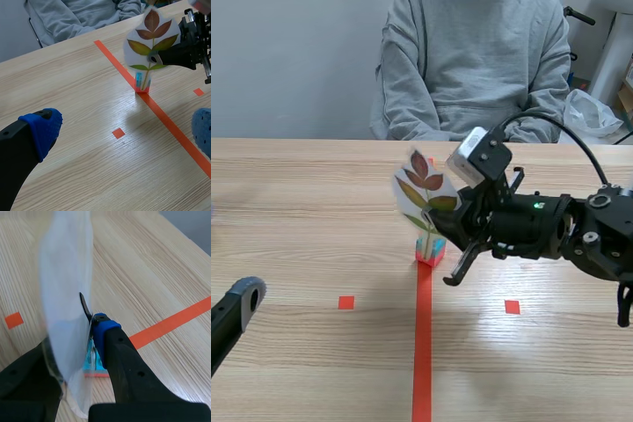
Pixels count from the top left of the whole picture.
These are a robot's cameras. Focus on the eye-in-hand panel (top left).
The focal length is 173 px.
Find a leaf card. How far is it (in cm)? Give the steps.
Location: (151, 44)
Edges: (131, 69), (170, 18)
Size in the image = √((170 − 131)² + (69 − 18)²) = 64 px
True size ≈ 10.7 cm
Distance = focal length × true size / size in the image = 173 × 10.7 / 64 = 28.9 cm
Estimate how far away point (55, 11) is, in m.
0.723
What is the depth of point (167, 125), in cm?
35.8
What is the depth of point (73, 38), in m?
0.569
